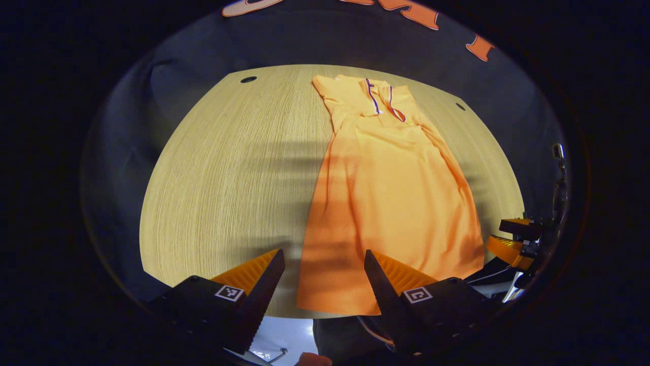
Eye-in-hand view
- camera range to the wooden table near (223, 183) (centimetres): 21.2
- distance camera to the orange polo shirt (centimetres): 21.0
